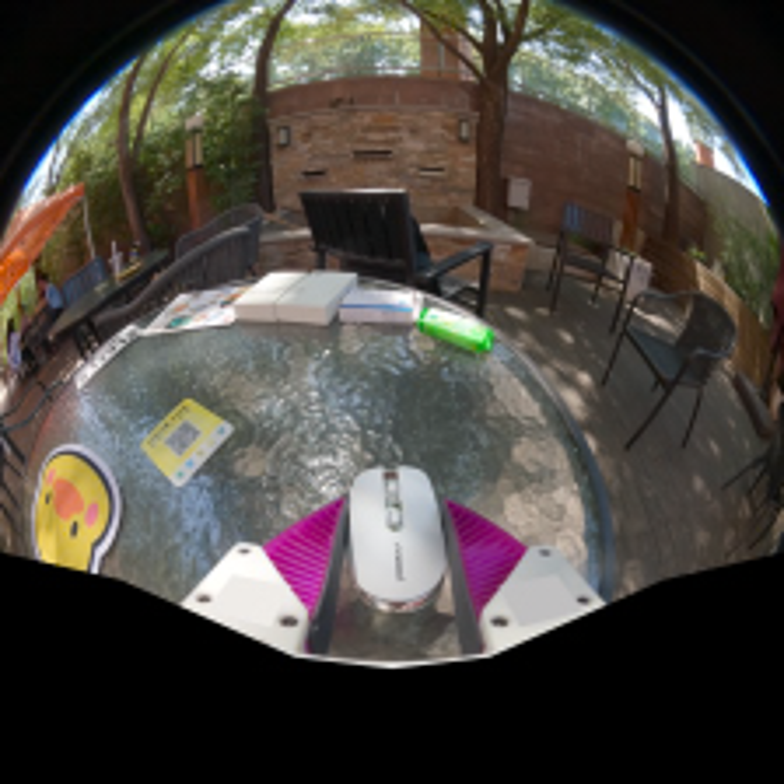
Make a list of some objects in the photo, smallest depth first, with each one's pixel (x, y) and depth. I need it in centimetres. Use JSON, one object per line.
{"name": "yellow QR code card", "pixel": [190, 432], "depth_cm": 24.4}
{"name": "green plastic bottle", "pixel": [439, 323], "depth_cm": 35.6}
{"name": "white box", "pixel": [260, 302], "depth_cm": 38.1}
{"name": "white box", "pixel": [362, 306], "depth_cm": 38.4}
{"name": "white box", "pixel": [313, 299], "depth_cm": 38.5}
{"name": "black wicker chair", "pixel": [218, 260], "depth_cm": 69.8}
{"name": "black wooden armchair", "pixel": [372, 232], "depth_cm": 81.4}
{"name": "black wicker chair", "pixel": [250, 215], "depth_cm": 175.8}
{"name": "black wicker chair", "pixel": [586, 236], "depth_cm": 190.5}
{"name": "white box", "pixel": [519, 190], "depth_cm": 322.1}

